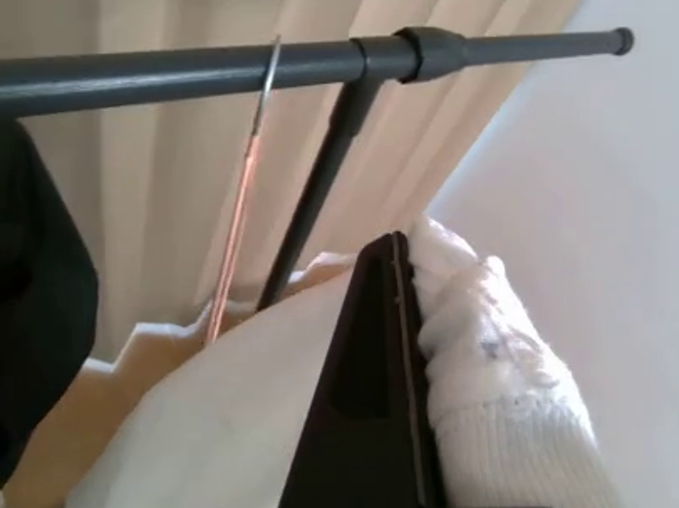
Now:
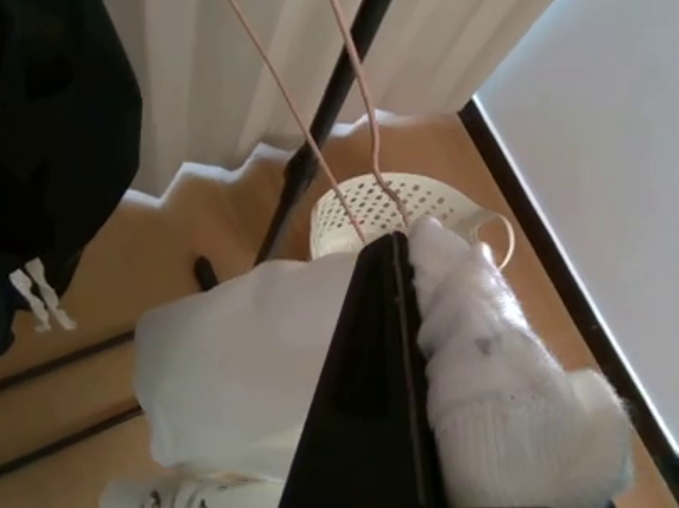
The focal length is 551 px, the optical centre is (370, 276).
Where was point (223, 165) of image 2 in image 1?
[177, 321]
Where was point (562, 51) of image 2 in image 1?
[489, 192]
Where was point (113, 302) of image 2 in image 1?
[61, 476]
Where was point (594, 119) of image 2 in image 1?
[527, 249]
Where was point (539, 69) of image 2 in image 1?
[471, 208]
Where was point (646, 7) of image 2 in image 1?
[556, 153]
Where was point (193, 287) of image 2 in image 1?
hidden
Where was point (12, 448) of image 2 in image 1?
out of view
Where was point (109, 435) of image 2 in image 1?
out of view
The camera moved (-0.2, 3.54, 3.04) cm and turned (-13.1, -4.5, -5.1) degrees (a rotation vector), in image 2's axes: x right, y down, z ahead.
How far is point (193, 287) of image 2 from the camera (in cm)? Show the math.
Match in image 1: hidden, so can't triangulate
Depth ≈ 136.9 cm
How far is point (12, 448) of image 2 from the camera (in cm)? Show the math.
Match in image 1: out of view, so can't triangulate
Depth ≈ 113.5 cm
